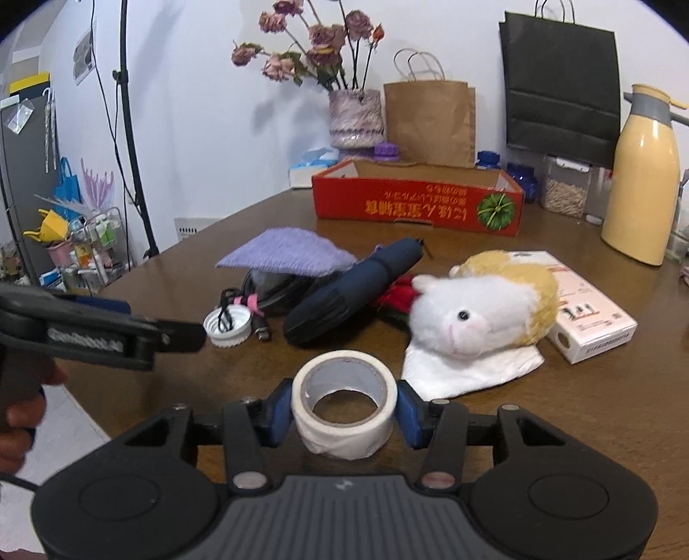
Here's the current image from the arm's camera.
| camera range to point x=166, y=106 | 36.6 inches |
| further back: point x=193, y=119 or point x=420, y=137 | point x=193, y=119 |
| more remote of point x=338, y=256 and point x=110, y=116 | point x=110, y=116 |
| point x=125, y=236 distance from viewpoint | 56.9 inches |
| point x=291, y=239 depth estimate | 11.1 inches |
